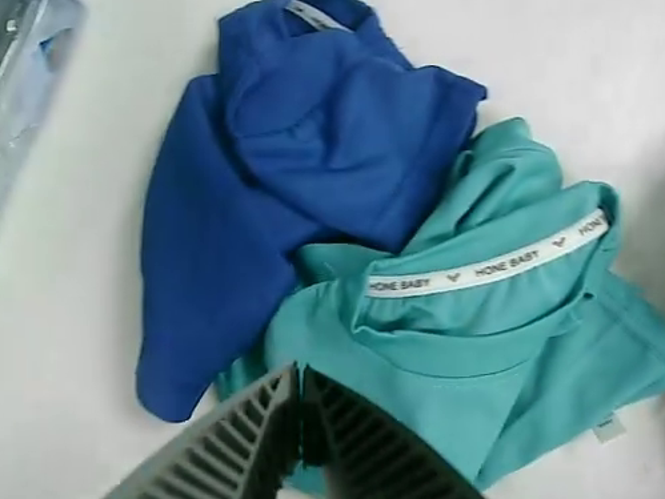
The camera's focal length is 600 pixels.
depth reading for the dark blue shirt seen at (295, 166): 31 cm
measured depth of point (567, 479): 29 cm
point (45, 68) distance from viewpoint: 40 cm
sensor-to-point (556, 489) distance: 29 cm
closer to viewer point (249, 52) vs point (480, 439): point (480, 439)
camera-to-point (432, 225) distance: 27 cm
d(the dark blue shirt seen at (295, 166), point (432, 225)): 8 cm
range to point (499, 85): 33 cm
